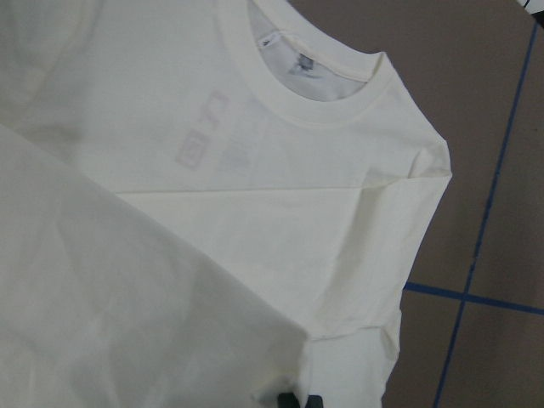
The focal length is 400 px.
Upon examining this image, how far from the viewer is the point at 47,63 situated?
0.255 metres

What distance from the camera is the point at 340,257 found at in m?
0.403

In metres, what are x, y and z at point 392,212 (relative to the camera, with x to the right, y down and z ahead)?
(0.134, 0.007, 0.441)

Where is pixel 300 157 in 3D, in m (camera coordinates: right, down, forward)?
(0.026, -0.045, 0.369)

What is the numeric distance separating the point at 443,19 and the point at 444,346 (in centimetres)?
41.3

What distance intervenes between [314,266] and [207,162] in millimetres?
148

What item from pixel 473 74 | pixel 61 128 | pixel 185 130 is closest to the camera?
pixel 61 128

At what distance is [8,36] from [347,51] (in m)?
0.281

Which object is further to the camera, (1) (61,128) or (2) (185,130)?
(2) (185,130)

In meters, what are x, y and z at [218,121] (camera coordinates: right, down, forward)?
(-0.044, -0.069, 0.321)

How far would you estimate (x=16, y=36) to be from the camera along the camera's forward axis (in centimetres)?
24.4

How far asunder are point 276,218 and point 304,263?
2.18 inches

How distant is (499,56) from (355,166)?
0.965 ft

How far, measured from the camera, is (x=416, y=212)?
46.5 centimetres

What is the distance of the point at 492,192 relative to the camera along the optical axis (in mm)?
551

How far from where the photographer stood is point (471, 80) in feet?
1.637

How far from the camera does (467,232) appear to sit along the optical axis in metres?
0.529

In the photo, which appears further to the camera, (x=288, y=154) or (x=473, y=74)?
(x=473, y=74)

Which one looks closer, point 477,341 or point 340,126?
point 340,126

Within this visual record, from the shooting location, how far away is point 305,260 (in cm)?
38.0

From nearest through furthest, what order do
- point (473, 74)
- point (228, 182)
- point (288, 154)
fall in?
point (228, 182) → point (288, 154) → point (473, 74)

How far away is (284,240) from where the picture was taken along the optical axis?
1.201 feet

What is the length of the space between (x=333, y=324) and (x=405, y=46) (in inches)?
12.09
